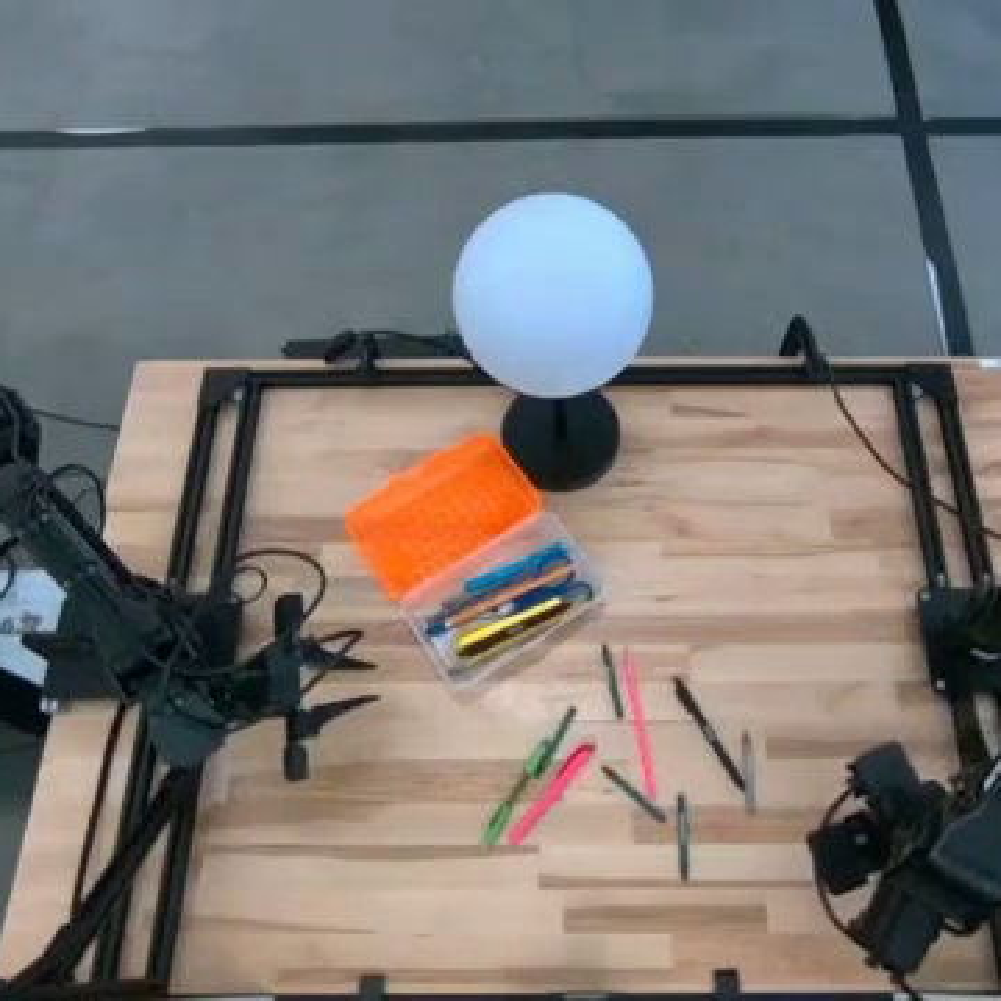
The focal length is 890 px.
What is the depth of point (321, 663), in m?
0.899
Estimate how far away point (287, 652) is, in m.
0.907
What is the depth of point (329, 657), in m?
0.910
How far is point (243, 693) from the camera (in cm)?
85.9
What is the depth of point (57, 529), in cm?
77.8
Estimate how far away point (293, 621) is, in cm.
89.4
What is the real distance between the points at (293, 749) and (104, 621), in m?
0.211
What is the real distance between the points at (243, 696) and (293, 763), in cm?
8.1
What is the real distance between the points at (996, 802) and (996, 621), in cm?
26.2
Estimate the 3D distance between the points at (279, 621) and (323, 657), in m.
0.058
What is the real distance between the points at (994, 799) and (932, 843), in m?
0.062
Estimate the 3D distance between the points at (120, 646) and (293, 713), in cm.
17.2
